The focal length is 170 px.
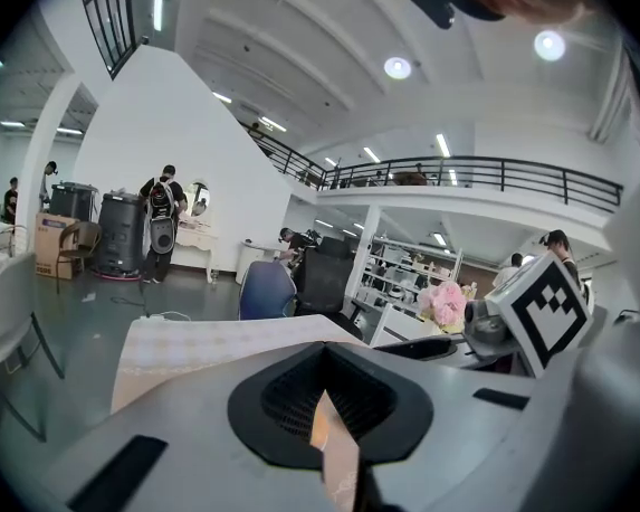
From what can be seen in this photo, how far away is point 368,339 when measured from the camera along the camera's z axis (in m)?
2.449

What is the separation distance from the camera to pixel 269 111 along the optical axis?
552.9cm

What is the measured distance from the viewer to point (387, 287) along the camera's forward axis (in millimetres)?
3836

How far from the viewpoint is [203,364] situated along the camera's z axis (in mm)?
272

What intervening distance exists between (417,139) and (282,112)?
519.8 cm

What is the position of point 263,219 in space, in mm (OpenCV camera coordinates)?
(-1084, -698, 3090)

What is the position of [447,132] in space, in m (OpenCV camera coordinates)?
(3.922, -3.854, 3.817)

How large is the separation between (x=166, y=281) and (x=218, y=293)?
757 millimetres

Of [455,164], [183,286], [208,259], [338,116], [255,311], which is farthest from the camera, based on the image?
[338,116]

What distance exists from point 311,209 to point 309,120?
3.787 m

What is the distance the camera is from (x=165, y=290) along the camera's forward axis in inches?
64.27

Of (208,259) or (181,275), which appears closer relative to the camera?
(181,275)

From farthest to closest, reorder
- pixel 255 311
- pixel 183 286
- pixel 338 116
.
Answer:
1. pixel 338 116
2. pixel 183 286
3. pixel 255 311

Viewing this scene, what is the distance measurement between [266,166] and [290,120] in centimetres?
509.7

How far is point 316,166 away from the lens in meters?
5.316

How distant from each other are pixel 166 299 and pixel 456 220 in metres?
4.949

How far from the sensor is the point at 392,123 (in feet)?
13.075

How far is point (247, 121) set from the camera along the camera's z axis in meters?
5.711

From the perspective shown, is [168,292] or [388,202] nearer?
[168,292]

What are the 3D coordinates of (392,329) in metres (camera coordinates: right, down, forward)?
(0.358, 0.359, 0.751)

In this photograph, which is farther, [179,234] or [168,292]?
[179,234]

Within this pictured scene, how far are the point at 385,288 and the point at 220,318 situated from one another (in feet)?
11.393

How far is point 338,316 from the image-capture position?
1.514m
